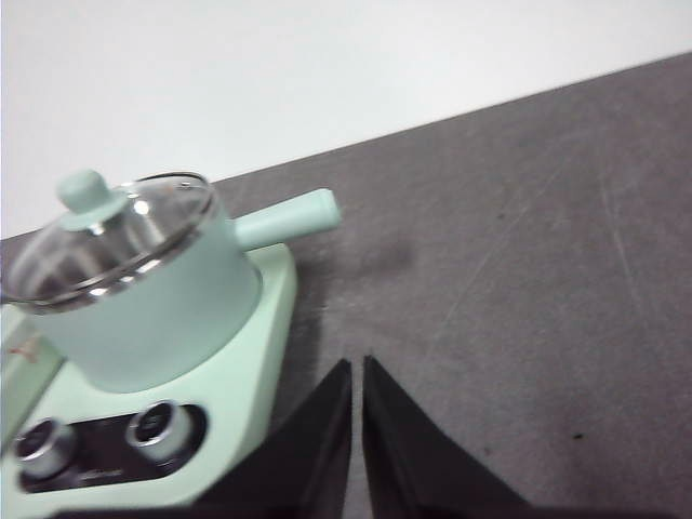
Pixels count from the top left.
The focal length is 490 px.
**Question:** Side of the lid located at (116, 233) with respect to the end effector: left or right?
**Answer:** left

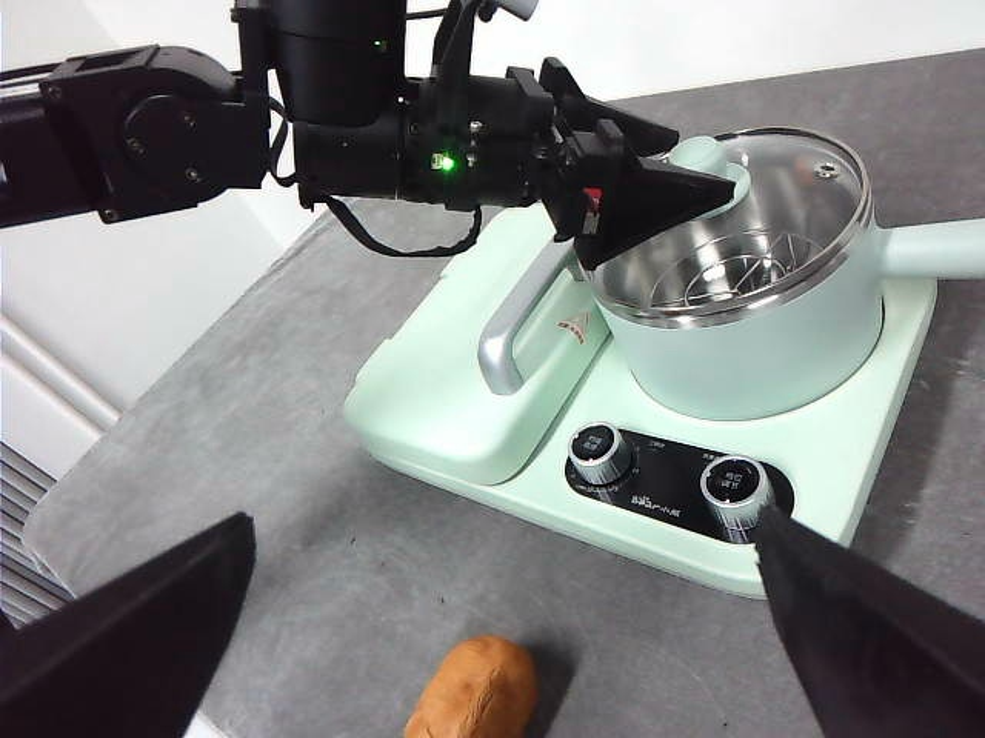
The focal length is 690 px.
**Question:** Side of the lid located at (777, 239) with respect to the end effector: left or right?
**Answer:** right

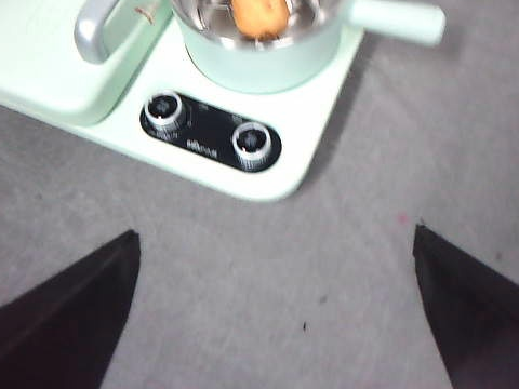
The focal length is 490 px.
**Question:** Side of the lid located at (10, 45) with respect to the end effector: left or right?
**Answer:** left

